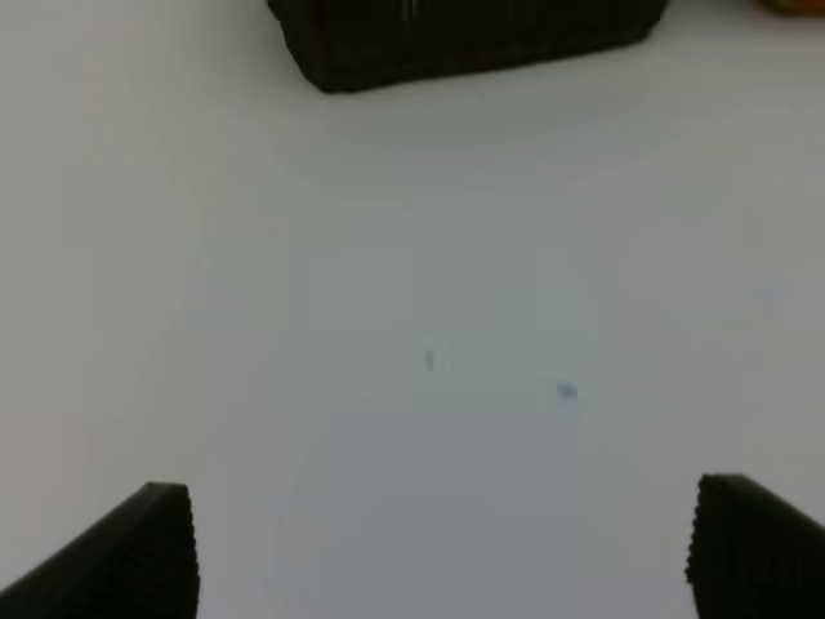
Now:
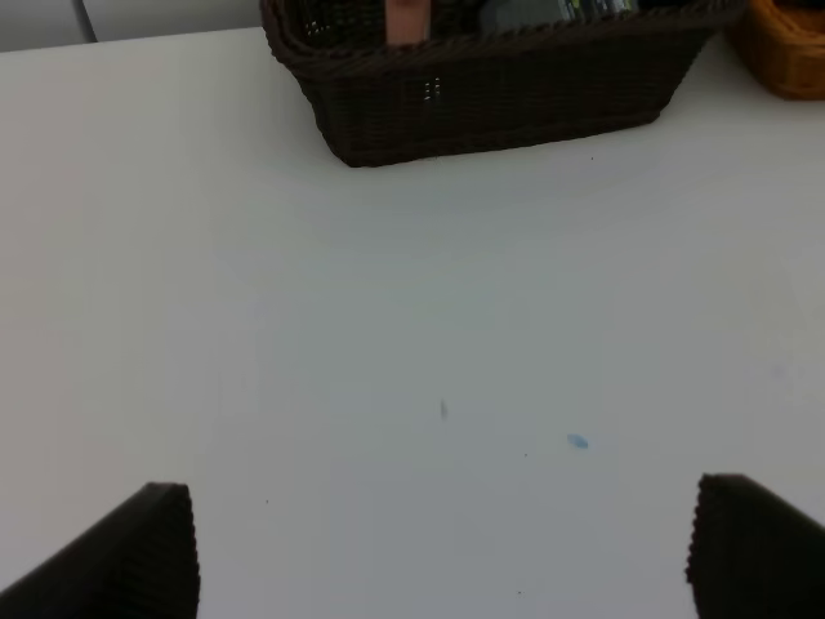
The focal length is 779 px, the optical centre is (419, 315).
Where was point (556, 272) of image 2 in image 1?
[544, 204]
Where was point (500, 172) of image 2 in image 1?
[485, 96]
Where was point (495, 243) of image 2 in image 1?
[480, 173]
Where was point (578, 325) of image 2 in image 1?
[567, 260]
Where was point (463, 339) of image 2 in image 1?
[448, 277]
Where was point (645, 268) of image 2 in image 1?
[636, 198]
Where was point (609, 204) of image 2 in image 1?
[599, 130]
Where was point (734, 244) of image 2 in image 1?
[728, 171]
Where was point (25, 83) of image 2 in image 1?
out of view
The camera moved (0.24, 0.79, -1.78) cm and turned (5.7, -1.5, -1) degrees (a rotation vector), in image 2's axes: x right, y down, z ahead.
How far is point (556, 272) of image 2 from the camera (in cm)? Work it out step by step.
Same point in image 1: (544, 204)
Lens distortion: small
With the camera's turn undone = (544, 204) rotated by (-5.7, 1.5, 1) degrees = (565, 284)
Parallax in y = 284 - 272 = 12 px
Pixels from centre = 284 - 315 = -31 px
Depth = (focal length × move down - pixels from centre × move ahead) / parallax = (779 × 0.79 - (-31) × (-1.78)) / 12 = (615.41 - 55.18) / 12 = 560.23 / 12 = 46.7 cm
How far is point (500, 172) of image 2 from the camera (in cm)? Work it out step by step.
Same point in image 1: (485, 96)
Lens distortion: small
With the camera's turn undone = (485, 96) rotated by (-5.7, 1.5, 1) degrees = (507, 178)
Parallax in x = 507 - 500 = 7 px, too small to triangulate
Depth ≈ 52.6 cm
